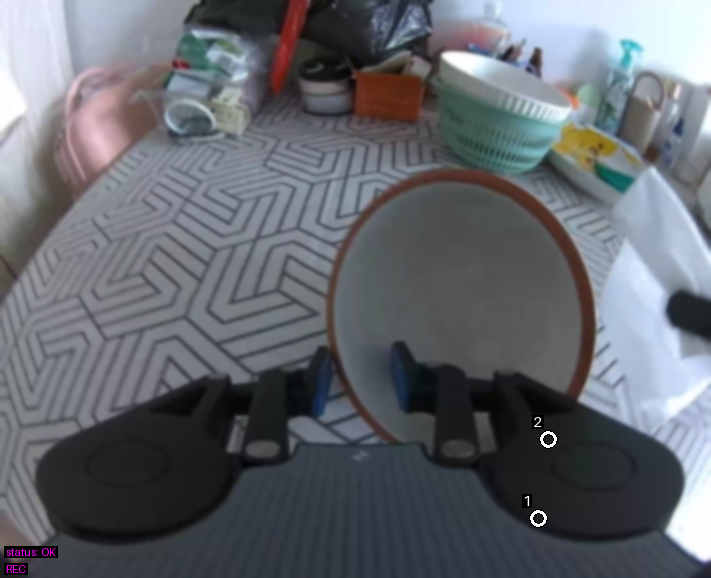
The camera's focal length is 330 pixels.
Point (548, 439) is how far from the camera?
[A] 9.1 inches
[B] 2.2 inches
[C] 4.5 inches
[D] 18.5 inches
[B]
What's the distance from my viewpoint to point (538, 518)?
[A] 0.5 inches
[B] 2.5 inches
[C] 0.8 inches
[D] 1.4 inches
[D]
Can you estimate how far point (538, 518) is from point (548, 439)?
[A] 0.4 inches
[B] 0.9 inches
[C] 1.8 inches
[B]
